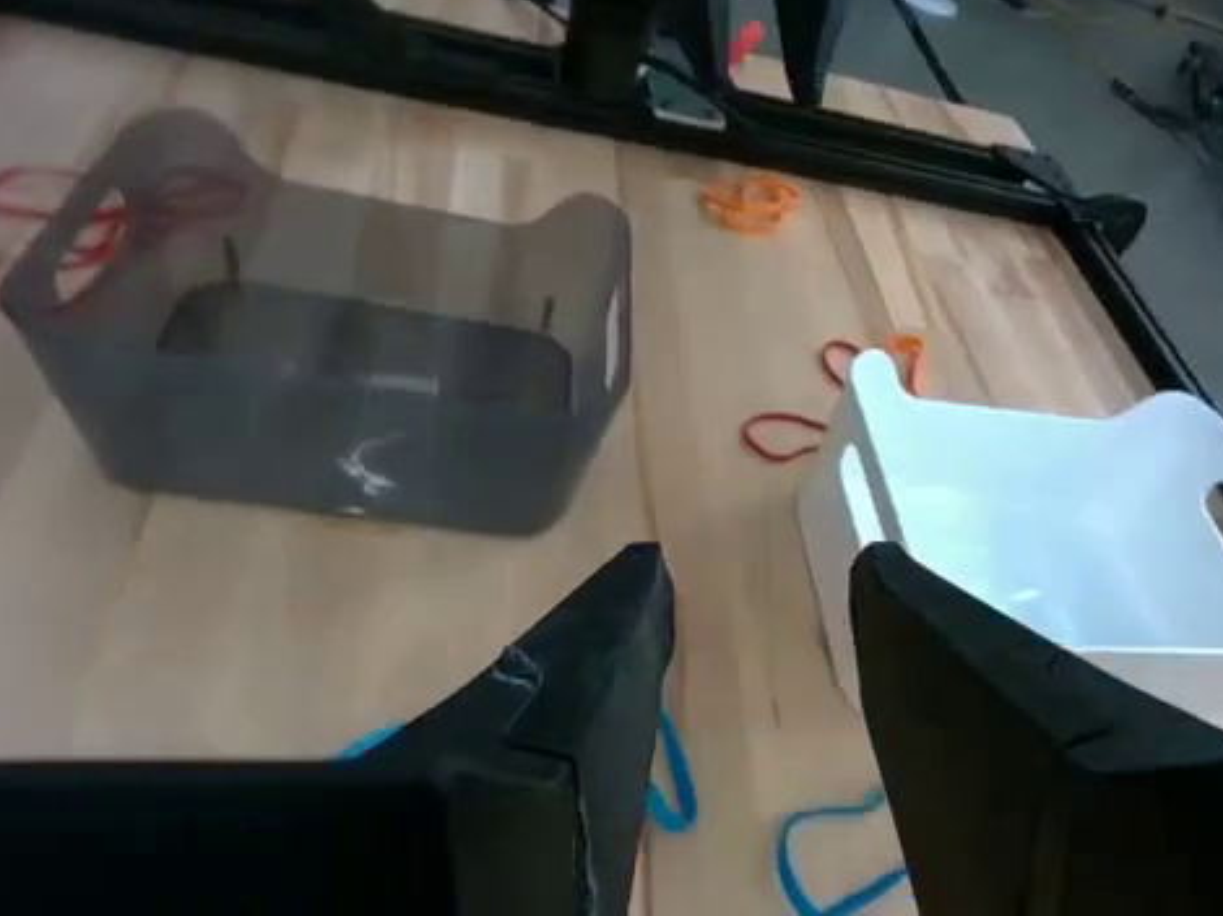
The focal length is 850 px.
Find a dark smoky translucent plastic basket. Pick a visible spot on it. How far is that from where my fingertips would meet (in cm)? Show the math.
Where the fingertips would meet: at (779, 588), depth: about 10.9 cm
Dark smoky translucent plastic basket: at (329, 352), depth: about 37.6 cm
Forward = object depth - fingertip depth = 37.6 - 10.9 = 26.7 cm
Right of the fingertips: about -17.4 cm
Down from the fingertips: about -5.9 cm
Straight-line distance = sqrt(forward^2 + right^2 + down^2) = sqrt(26.7^2 + (-17.4)^2 + (-5.9)^2) = 32.4 cm
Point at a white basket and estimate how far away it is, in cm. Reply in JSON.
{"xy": [1042, 503], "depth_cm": 43.4}
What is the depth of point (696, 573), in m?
0.354
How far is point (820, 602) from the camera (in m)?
0.359
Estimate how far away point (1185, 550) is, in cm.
39.8
